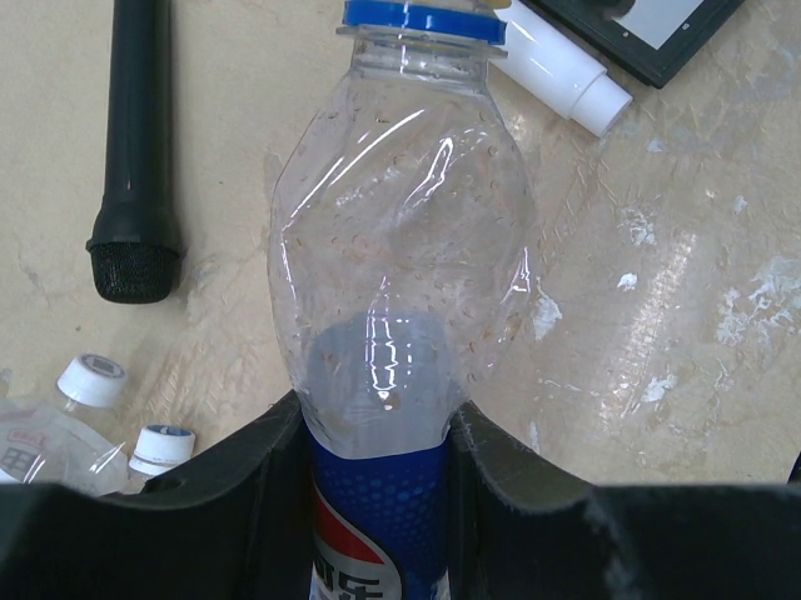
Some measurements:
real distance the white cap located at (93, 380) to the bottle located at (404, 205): 25.3 centimetres
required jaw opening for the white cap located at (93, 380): 2.9 centimetres
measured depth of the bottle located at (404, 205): 8.4 centimetres
